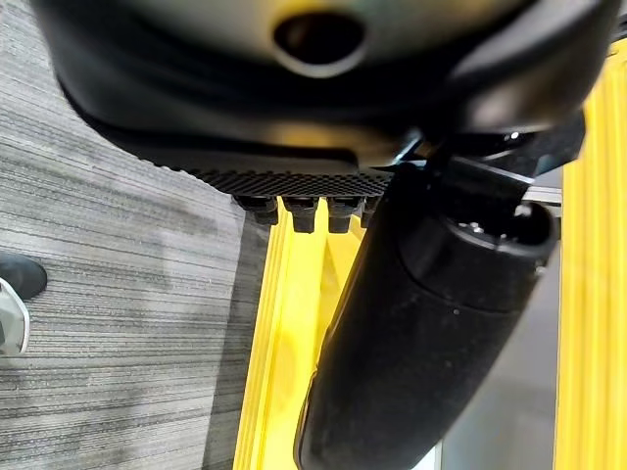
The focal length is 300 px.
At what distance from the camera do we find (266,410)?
432mm

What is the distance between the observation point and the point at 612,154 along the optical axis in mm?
229

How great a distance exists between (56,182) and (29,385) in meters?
0.295

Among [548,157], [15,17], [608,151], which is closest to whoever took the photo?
[548,157]

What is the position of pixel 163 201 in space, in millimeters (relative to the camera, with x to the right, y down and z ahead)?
(-292, -80, 531)

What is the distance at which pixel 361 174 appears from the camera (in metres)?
0.074

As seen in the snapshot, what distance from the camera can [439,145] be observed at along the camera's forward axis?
5.7cm

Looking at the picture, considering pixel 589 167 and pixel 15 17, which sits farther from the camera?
pixel 15 17

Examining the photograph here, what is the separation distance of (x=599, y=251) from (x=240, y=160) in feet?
0.895

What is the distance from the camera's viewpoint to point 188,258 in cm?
55.4

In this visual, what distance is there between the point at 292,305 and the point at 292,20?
0.452 m

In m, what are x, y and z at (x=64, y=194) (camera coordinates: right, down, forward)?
(-0.399, -0.079, 0.452)

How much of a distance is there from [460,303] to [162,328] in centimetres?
57.3

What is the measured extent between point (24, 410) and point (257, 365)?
327 millimetres

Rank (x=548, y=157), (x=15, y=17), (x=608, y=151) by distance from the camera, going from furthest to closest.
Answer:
(x=15, y=17) > (x=608, y=151) > (x=548, y=157)

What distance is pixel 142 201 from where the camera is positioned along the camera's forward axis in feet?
1.678

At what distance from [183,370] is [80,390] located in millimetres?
146

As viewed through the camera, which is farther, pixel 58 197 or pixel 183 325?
pixel 183 325

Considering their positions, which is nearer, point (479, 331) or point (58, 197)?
point (479, 331)

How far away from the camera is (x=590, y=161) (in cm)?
23.6

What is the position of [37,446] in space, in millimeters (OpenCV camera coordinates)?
(-416, 288, 416)

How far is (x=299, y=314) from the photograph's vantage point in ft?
1.579

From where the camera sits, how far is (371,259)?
0.069 metres
